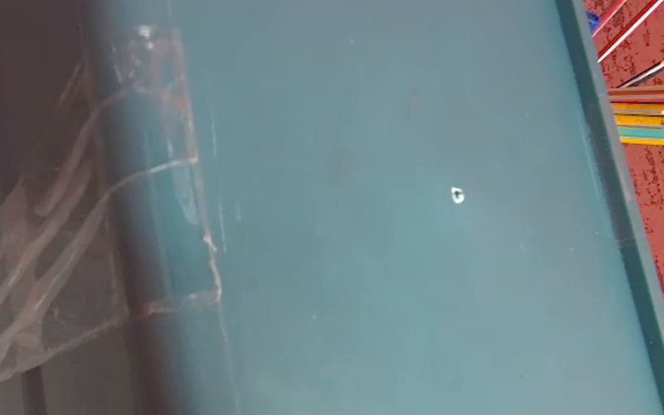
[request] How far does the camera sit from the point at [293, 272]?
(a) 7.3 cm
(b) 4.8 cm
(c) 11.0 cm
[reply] c
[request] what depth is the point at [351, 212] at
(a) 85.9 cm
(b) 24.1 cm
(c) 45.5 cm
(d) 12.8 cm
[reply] d
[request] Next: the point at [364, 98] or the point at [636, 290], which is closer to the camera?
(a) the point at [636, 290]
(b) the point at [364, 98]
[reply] b
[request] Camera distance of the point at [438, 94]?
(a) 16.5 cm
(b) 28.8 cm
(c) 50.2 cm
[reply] a
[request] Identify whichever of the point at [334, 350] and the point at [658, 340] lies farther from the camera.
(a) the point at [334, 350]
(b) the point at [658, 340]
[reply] b
